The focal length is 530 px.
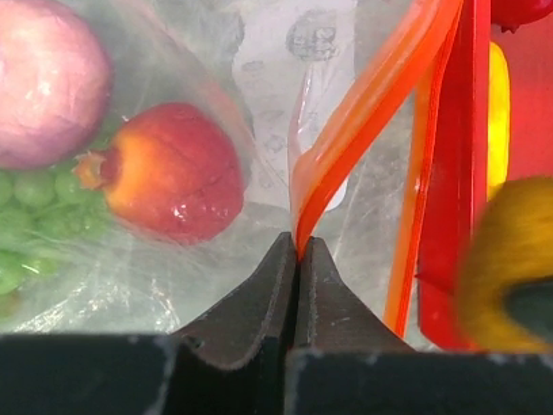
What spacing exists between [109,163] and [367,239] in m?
0.202

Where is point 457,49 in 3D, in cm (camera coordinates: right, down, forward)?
(11.1, -9.7, 31.2)

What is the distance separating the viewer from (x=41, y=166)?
25.8 cm

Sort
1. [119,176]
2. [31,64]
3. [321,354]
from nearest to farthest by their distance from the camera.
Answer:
[321,354] → [31,64] → [119,176]

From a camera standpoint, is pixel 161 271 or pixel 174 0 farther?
pixel 161 271

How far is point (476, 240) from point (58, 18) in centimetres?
19.5

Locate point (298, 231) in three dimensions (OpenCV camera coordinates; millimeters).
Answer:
(6, 6, 127)

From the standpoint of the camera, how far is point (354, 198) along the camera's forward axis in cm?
37.5

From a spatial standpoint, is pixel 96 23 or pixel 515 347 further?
pixel 96 23

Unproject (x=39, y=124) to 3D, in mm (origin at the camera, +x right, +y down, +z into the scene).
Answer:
(-98, -35, 229)

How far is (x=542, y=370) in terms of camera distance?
31mm

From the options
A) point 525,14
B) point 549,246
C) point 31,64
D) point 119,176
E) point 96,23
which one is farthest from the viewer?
point 525,14

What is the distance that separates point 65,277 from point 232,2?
0.183 meters

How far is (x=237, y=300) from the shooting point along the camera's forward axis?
0.316 ft

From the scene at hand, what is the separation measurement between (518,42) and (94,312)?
362mm

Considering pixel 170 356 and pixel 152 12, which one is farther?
pixel 152 12

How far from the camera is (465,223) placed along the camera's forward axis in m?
0.334

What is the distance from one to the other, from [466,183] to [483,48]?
0.274 feet

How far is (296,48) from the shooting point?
1.068 ft

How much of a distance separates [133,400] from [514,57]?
43.8 cm

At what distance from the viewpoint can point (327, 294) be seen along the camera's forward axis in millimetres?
99

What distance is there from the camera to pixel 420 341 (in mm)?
433

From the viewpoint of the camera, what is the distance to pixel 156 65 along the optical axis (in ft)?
0.983
